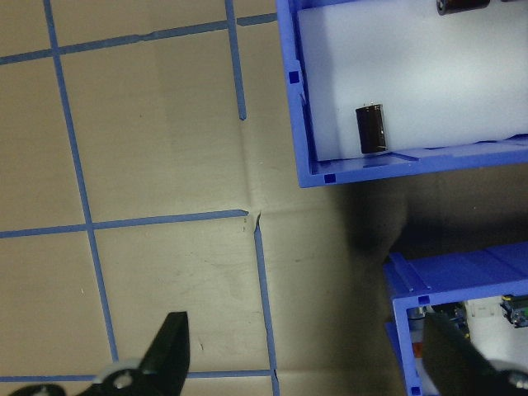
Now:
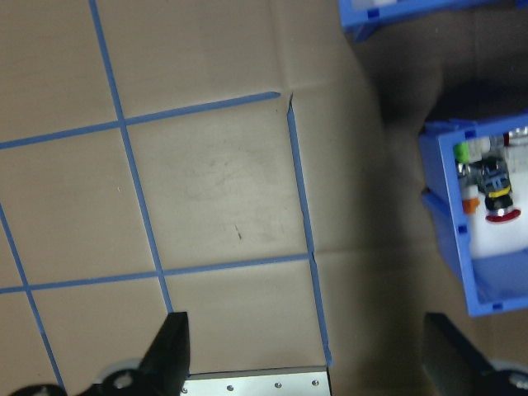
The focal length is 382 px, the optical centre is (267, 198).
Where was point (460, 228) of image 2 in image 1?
[414, 387]
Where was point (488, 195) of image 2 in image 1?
hidden
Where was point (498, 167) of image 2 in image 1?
[457, 313]
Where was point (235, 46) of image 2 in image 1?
[206, 165]
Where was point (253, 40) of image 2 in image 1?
[224, 161]
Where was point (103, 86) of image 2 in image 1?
[74, 190]
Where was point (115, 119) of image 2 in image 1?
[83, 222]
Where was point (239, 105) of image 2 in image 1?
[207, 220]
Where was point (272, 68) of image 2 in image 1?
[241, 189]
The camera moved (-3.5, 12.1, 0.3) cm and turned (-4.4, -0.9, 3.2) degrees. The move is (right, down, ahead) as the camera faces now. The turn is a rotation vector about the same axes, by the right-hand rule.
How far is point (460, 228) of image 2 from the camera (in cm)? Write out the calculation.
In image 1: (414, 387)
Lens distortion: small
Corrected for the turn = (414, 387) rotated by (4.4, 0.9, -3.2) degrees = (425, 345)
Parallax in y = 345 - 228 = 117 px
Pixels from centre = 345 - 198 = 147 px
Depth = (focal length · move down - pixels from centre · move ahead) / parallax = (382 · 12.1 - 147 · 0.3) / 117 = (4622.2 - 44.1) / 117 = 4578.1 / 117 = 39.1 cm
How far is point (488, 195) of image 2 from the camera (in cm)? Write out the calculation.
In image 1: hidden, so can't triangulate
Estimated depth ≈ 45.4 cm
